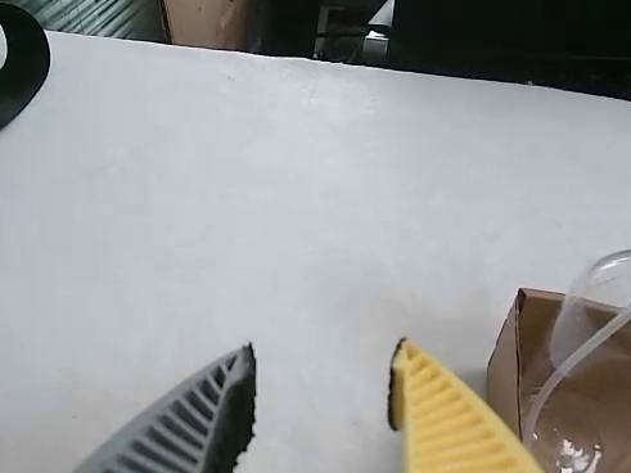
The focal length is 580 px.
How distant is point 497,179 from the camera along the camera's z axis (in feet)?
1.261

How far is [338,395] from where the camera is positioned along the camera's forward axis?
0.264 m

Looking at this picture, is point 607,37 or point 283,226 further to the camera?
point 607,37

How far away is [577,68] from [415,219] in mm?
346

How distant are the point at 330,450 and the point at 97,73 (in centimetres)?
35.8

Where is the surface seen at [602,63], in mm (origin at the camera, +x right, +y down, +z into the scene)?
(279, -168, 579)

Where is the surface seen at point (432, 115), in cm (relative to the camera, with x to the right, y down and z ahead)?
(8.7, -9.1, 43.8)

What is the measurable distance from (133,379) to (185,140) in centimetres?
19.2

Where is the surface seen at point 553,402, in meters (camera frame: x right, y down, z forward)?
(0.086, 0.060, 0.212)

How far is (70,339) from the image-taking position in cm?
27.9

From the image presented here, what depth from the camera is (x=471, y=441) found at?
10.2 cm

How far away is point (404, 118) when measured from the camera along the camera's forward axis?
0.433m

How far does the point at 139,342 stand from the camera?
27.9 centimetres

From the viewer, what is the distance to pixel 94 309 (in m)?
0.293

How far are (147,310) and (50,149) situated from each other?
6.42 inches

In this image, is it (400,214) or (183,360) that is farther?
(400,214)

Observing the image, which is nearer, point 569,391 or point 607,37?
point 569,391

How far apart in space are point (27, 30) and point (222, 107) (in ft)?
0.523

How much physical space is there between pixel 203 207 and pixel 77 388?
0.133 meters

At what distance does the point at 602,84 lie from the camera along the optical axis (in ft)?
1.937

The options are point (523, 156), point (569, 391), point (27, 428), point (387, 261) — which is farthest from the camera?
point (523, 156)

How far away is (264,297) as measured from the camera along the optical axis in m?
0.304

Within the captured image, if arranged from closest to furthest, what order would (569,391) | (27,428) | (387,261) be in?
(569,391) < (27,428) < (387,261)
